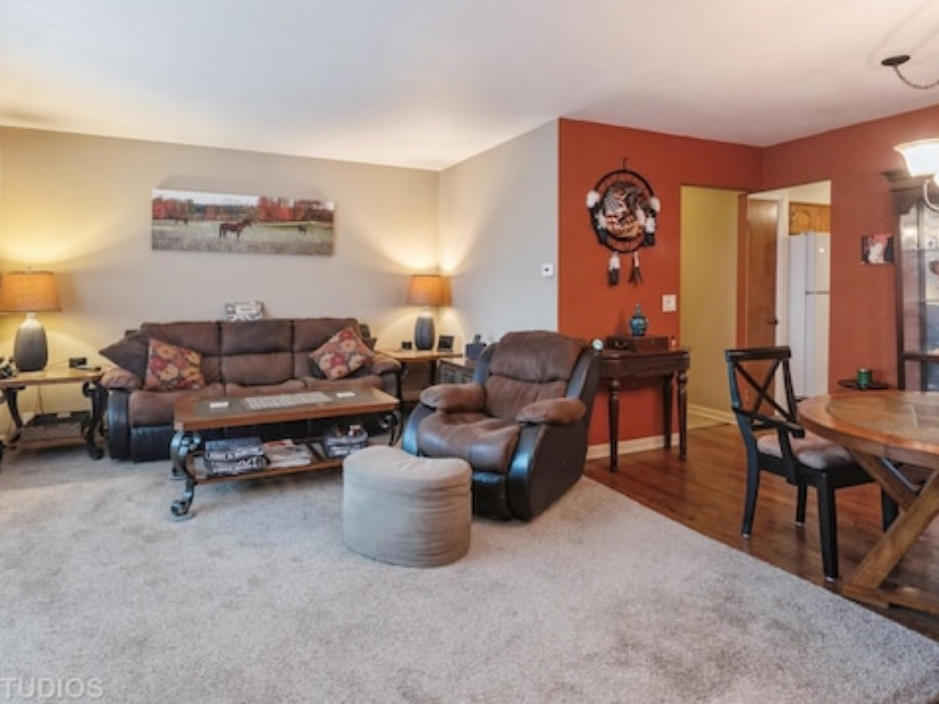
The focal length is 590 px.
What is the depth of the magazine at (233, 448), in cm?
340.8
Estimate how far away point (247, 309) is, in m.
5.301
